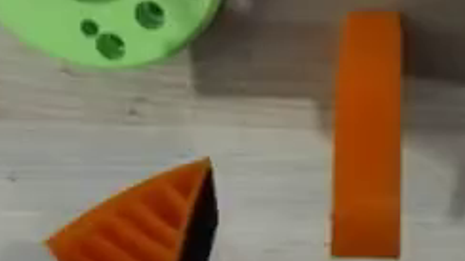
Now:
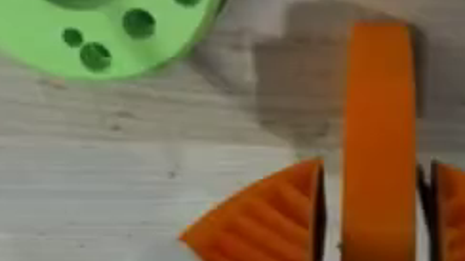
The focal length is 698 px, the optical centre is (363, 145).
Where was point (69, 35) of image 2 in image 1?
[86, 26]
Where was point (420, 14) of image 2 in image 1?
[410, 2]
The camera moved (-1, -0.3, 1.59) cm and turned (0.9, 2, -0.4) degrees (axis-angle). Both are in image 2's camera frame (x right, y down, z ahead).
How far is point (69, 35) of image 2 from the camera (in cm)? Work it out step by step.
Same point in image 1: (86, 26)
Lens distortion: small
Without the rotation = (86, 26) rotated by (-0.9, -2, 0.4) degrees = (59, 34)
Shift in x = 59 - 69 = -10 px
Pixels from centre = 59 - 363 = -304 px
Depth = (focal length * move right - pixels from centre * move ahead) / shift = (698 * (-1) - (-304) * 1.59) / (-10) = (-698 - (-483.36)) / (-10) = -214.64 / (-10) = 21.5 cm
